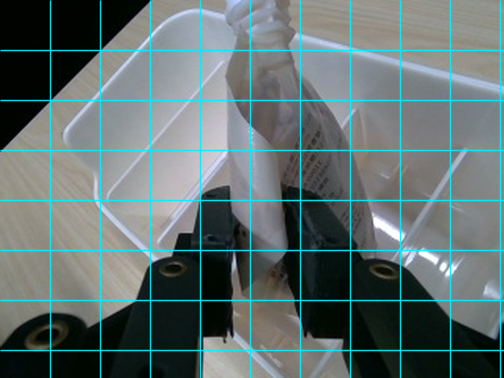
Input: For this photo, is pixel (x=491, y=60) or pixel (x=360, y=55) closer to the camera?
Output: Pixel (x=360, y=55).
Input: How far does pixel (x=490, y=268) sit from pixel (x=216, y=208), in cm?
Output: 17.5 centimeters.
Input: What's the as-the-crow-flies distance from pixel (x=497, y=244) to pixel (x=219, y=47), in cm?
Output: 20.4 centimeters.
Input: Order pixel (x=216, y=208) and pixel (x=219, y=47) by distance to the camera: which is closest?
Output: Pixel (x=216, y=208).
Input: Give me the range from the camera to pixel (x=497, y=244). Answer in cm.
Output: 19.5 centimeters.
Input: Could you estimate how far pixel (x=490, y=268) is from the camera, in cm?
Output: 19.2 centimeters.
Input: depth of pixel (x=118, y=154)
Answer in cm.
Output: 23.4 centimeters.
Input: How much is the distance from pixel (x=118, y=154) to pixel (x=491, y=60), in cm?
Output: 26.6 centimeters.
